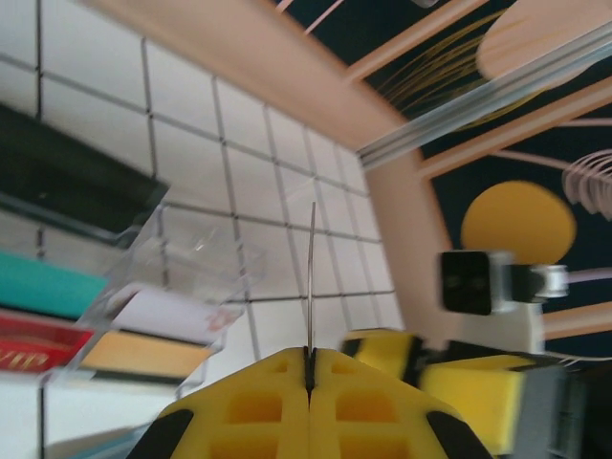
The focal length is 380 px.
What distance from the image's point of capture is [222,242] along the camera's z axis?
413mm

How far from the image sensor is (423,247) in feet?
2.55

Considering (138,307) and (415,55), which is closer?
(138,307)

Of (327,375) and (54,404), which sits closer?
(327,375)

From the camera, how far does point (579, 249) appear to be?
628mm

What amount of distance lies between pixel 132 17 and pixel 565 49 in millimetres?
690

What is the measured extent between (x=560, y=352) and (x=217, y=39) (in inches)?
28.09

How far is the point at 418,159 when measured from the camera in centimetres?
81.1

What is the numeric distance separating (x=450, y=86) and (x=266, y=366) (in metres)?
0.74

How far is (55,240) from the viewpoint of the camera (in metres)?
0.21

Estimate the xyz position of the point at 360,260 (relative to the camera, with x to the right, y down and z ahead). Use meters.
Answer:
(0.097, 0.050, 0.660)

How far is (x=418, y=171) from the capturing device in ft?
2.65

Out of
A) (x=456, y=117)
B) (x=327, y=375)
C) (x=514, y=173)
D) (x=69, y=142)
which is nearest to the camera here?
(x=327, y=375)

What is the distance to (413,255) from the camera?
2.582ft

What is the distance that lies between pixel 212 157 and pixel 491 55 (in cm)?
50.9

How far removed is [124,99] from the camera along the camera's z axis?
14.53 inches

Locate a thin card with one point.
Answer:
(310, 296)

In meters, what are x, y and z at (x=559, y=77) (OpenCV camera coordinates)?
(0.457, -0.275, 0.669)

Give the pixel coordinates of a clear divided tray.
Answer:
(183,277)
